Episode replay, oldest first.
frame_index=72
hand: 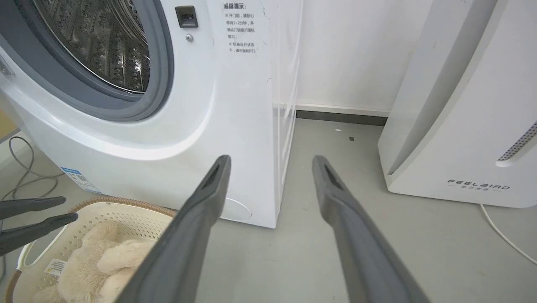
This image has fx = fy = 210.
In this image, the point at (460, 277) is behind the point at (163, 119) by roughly 8.4 cm.
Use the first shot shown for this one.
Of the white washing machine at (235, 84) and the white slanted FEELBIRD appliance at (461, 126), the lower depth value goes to the white washing machine.
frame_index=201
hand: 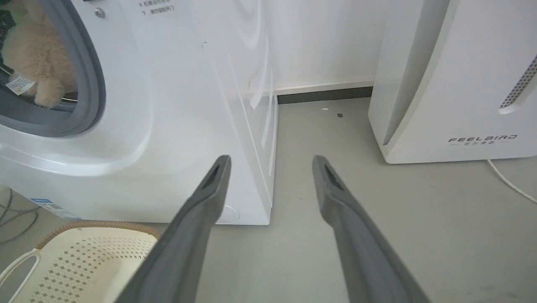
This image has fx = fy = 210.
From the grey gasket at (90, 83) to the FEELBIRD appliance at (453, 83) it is 55.3 cm.
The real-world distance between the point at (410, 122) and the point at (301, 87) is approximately 42.8 cm.
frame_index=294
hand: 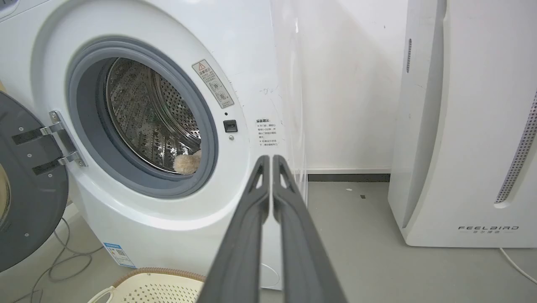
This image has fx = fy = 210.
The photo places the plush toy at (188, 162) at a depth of 53.2 cm.
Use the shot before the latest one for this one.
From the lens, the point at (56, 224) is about 60.3 cm away.
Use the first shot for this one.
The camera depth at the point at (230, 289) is 45.1 cm.
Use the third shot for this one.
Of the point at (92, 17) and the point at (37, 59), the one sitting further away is the point at (37, 59).
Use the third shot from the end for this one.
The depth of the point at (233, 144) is 33.0 cm.
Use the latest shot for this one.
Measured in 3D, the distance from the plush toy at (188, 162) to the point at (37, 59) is 35.4 cm.
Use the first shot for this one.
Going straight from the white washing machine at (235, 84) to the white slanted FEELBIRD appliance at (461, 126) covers 43.8 cm.
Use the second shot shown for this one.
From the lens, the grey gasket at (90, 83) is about 24.8 cm away.
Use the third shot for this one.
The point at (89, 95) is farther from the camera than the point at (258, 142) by 10.4 cm.
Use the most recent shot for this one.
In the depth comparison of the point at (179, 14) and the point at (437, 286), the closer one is the point at (179, 14).
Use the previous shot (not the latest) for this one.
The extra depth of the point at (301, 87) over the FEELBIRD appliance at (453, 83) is 42.6 cm.
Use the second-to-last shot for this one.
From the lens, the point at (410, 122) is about 42.6 cm away.
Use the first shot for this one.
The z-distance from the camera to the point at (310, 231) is 53.6 cm.
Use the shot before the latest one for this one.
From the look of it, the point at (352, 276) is 6.6 cm from the camera.
